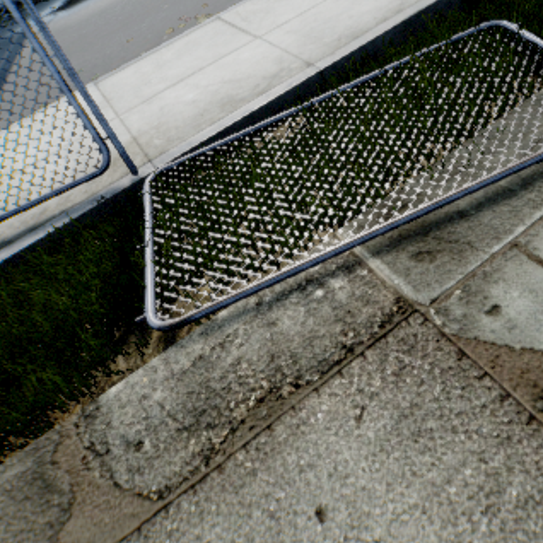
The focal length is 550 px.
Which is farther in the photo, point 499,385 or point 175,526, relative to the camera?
point 175,526

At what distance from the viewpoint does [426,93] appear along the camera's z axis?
4.19 meters

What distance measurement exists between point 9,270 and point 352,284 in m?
3.11

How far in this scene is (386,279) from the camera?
3.22 metres

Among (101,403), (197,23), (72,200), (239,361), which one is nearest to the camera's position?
(239,361)

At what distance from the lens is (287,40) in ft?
19.9

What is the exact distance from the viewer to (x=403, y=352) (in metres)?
2.85

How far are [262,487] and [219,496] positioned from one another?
0.22m

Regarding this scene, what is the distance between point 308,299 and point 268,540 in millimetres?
1313

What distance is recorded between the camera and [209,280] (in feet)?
12.6

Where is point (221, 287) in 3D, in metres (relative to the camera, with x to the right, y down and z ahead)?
(-0.30, 0.09, 3.65)

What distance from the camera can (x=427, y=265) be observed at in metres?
3.16

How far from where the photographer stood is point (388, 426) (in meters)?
2.64

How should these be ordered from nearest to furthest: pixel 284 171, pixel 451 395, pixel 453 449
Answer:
pixel 453 449
pixel 451 395
pixel 284 171

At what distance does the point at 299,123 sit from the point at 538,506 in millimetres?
3652

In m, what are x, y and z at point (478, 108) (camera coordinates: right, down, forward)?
(1.63, -1.28, 4.00)

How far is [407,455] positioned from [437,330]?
0.67 meters

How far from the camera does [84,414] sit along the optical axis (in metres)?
3.49

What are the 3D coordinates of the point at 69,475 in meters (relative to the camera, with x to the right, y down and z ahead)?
(-1.05, 1.07, 3.24)

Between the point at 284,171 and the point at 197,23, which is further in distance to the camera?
the point at 197,23

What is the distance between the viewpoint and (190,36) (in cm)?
724

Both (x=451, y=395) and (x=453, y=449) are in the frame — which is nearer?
(x=453, y=449)

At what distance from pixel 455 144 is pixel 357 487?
8.52 ft
